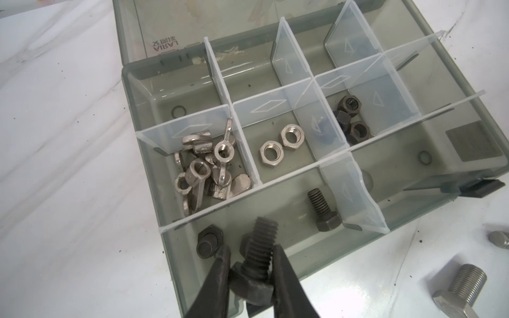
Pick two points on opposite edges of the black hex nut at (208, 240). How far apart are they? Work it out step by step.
True size ≈ 3.0 cm
Opposite edges: (197, 254), (220, 228)
Size in pixels = sqrt((220 - 197)^2 + (254 - 228)^2) = 35 px
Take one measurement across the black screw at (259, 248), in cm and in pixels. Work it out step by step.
True size ≈ 1.2 cm
Opposite edges: (249, 246), (272, 251)
Size in pixels = sqrt((272 - 249)^2 + (251 - 246)^2) = 24 px
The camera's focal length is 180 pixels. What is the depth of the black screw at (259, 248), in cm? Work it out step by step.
Distance = focal length * true size / size in pixels = 180 * 1.2 / 24 = 9.0 cm
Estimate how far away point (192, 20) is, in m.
0.22
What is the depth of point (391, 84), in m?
0.16
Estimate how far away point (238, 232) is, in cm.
17.1
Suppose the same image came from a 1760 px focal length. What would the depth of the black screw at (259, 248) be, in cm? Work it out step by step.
Distance = focal length * true size / size in pixels = 1760 * 1.2 / 24 = 88.0 cm
